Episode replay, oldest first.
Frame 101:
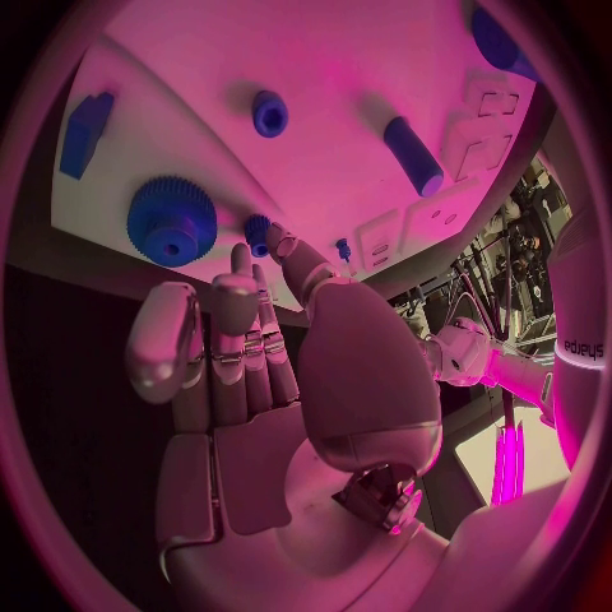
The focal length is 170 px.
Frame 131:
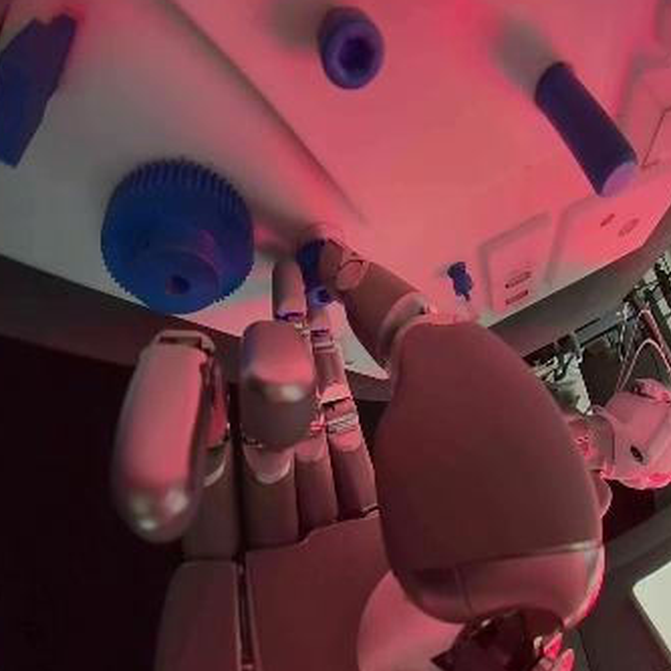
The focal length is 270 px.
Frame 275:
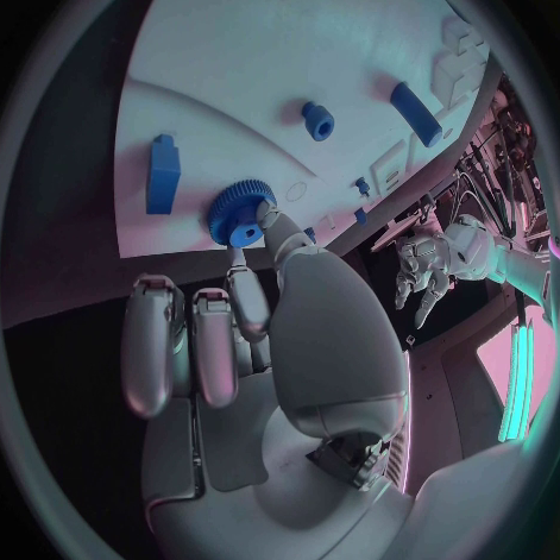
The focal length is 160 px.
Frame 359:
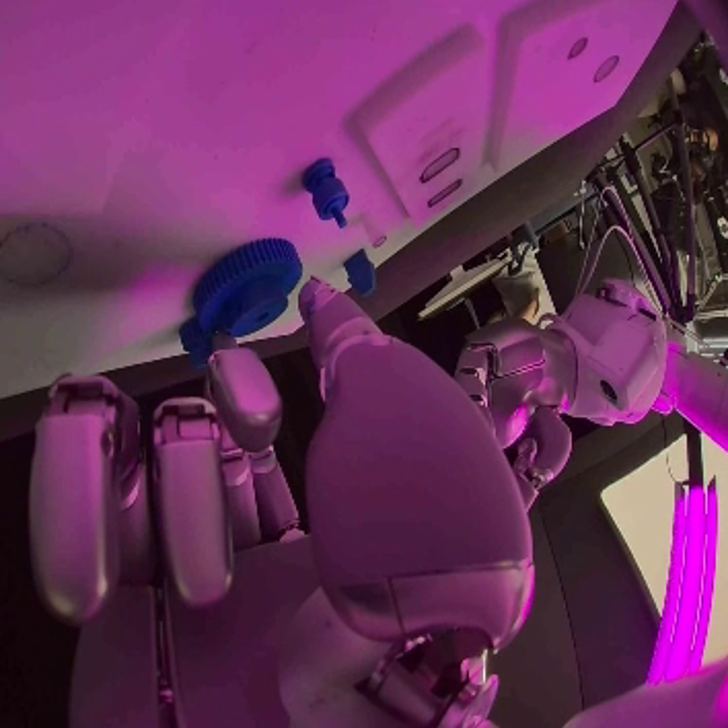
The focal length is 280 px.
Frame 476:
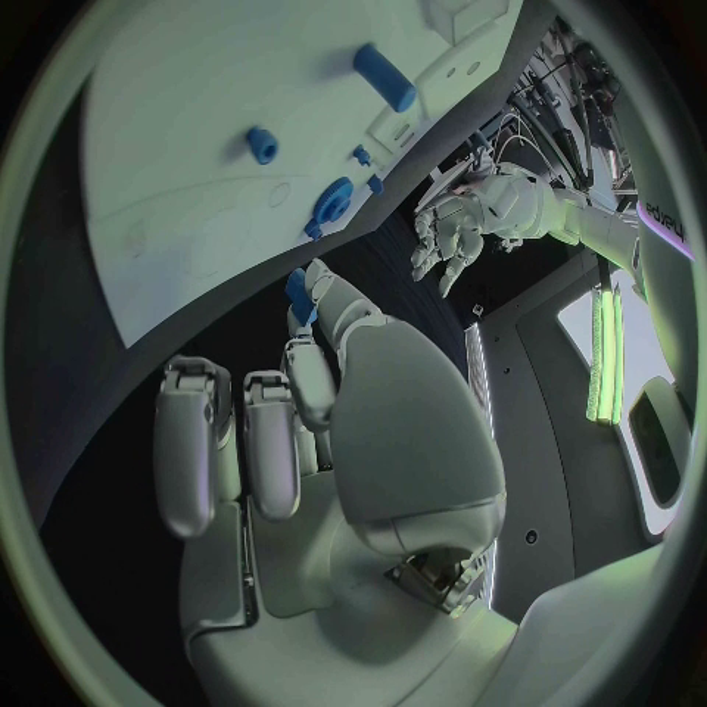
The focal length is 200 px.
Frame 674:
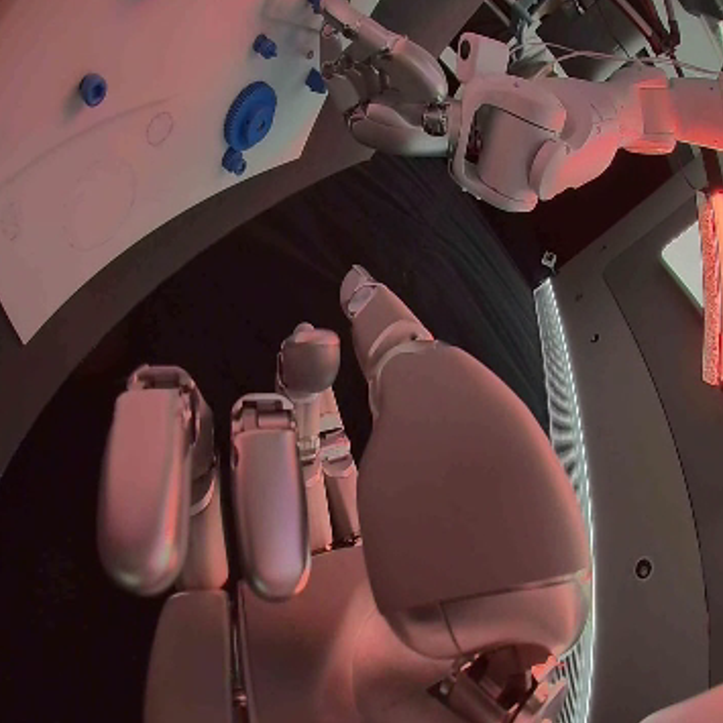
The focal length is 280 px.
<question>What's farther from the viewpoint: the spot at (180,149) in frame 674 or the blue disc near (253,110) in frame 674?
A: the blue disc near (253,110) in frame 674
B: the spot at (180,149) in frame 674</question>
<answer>A</answer>
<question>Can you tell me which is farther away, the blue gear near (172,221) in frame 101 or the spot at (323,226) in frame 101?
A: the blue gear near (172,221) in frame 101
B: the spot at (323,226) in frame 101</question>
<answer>B</answer>
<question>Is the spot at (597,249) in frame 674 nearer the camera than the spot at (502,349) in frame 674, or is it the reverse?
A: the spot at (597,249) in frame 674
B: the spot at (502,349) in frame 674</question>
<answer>B</answer>
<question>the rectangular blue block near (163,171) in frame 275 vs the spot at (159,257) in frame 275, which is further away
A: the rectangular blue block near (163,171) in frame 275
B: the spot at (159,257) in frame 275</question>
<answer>B</answer>
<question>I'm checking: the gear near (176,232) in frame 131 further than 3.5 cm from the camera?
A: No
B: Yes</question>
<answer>B</answer>
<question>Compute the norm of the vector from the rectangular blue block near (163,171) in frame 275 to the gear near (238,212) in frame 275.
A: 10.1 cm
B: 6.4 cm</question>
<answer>B</answer>
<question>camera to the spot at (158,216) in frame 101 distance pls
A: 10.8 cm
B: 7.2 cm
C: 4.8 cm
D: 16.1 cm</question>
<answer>B</answer>
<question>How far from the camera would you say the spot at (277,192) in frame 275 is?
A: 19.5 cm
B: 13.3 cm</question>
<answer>B</answer>
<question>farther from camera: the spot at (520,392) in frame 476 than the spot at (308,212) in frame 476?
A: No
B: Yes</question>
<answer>B</answer>
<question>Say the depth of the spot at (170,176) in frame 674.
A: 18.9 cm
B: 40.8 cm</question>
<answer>A</answer>
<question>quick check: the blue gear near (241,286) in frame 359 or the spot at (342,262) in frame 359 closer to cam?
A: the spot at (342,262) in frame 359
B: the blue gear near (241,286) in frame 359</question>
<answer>B</answer>
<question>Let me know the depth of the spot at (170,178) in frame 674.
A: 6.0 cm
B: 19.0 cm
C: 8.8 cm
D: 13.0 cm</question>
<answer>B</answer>
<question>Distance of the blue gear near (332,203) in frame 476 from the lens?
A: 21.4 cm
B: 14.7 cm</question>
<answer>A</answer>
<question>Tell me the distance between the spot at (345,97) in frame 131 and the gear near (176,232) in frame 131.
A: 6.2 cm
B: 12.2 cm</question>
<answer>A</answer>
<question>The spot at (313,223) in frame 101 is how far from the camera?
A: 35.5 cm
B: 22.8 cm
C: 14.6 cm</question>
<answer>C</answer>
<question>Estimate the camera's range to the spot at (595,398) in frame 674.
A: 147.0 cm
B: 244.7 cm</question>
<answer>A</answer>
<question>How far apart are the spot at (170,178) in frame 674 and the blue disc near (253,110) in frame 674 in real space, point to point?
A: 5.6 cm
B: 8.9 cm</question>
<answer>B</answer>
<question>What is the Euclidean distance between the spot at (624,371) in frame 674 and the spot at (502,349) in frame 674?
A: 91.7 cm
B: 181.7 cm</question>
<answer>A</answer>
